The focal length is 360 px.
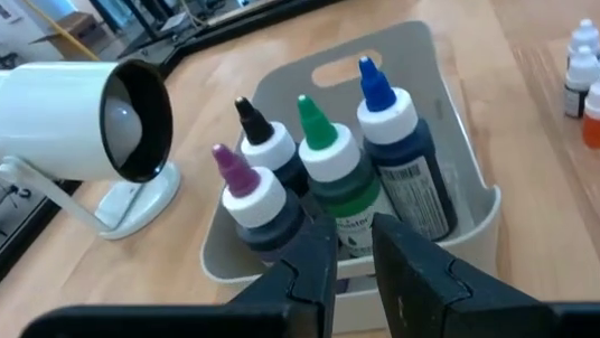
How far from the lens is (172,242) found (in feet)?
1.090

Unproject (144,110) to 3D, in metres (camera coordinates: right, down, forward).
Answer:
(-0.151, -0.058, 0.360)

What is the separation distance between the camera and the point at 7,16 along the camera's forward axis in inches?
190.83

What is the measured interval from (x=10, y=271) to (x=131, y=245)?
0.177m

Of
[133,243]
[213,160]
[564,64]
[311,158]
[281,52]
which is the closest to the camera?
[311,158]

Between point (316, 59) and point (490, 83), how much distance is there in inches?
5.92

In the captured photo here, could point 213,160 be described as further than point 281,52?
No

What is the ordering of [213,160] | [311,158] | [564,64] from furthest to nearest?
[213,160]
[564,64]
[311,158]

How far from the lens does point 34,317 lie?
1.116 ft

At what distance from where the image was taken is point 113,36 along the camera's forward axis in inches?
197.86

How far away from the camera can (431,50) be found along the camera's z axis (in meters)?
0.257

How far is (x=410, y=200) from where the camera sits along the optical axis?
0.197m

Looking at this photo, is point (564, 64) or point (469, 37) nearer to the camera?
point (564, 64)

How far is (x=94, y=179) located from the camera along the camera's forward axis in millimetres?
314

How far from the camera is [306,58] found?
11.74 inches

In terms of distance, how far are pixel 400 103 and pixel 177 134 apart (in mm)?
381

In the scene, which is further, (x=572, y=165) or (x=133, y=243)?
(x=133, y=243)

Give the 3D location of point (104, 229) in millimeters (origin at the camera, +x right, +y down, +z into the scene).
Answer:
(-189, 59, 361)

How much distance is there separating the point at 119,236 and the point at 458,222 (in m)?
0.314

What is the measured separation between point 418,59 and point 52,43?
6.293 m

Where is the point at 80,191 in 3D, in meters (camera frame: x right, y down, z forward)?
(-0.288, 0.030, 0.488)

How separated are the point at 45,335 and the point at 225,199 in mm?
132

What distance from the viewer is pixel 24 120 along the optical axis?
0.287 m
